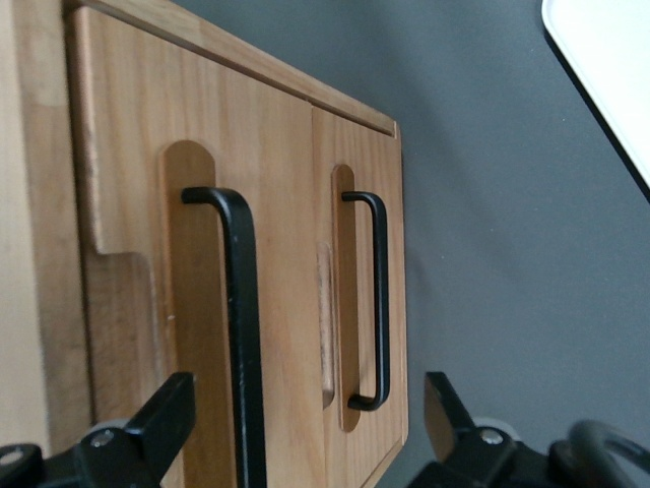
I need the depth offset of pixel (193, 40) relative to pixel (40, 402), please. Roughly 53 mm.
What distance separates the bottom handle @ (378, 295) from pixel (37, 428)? Roughly 220 mm.
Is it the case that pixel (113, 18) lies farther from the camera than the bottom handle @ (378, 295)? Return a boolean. False
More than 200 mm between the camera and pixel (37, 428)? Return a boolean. False
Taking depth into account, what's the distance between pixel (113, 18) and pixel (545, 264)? Roughly 351 mm.
